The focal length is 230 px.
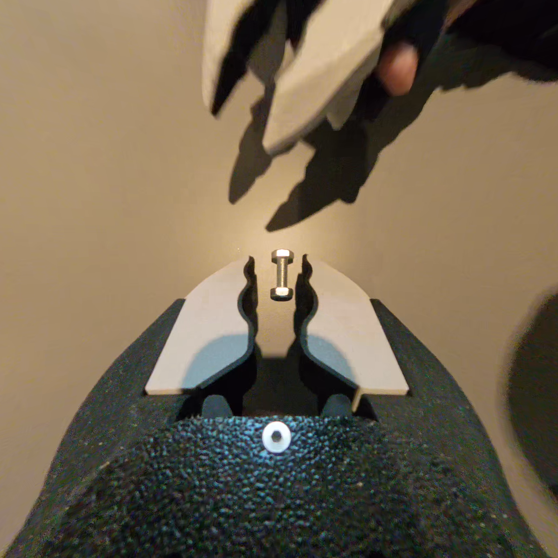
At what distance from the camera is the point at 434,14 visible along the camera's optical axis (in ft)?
0.296

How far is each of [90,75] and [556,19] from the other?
1.118ft

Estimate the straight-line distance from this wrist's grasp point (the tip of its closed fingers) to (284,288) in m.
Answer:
0.021

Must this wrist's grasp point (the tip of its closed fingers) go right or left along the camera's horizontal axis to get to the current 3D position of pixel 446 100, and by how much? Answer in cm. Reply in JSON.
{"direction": "right", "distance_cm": 13.5}

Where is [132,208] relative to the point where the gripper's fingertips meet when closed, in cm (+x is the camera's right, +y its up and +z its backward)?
(-10.6, 4.1, -2.5)

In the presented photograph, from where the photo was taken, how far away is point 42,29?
7.22 inches

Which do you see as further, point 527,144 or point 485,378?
point 527,144

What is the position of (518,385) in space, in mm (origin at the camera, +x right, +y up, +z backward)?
(166, -74, -163)

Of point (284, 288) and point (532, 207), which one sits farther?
point (532, 207)

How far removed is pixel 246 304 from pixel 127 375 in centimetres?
4.7

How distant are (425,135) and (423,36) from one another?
0.356 ft

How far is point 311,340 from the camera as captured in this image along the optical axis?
0.078 meters

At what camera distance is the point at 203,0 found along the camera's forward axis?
192mm

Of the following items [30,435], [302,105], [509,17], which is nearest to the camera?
[302,105]

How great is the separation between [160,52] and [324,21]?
0.172 metres

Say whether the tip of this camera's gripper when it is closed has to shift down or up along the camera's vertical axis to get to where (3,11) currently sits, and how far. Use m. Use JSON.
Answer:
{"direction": "up", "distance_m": 0.200}

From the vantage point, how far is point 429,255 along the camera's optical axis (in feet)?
0.567

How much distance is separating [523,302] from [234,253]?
0.213 meters

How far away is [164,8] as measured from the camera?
0.622 feet

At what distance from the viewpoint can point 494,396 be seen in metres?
0.161

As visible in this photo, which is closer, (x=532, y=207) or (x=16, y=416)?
(x=16, y=416)

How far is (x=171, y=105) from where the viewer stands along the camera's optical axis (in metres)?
0.180

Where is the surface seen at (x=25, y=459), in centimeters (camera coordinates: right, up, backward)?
(-15.7, -11.2, -14.5)

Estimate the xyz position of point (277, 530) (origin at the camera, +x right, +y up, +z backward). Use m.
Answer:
(0.000, -0.042, -0.039)

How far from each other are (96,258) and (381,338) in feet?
0.610

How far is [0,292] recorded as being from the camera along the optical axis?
0.158 m

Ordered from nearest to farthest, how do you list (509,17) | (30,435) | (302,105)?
(302,105) < (30,435) < (509,17)
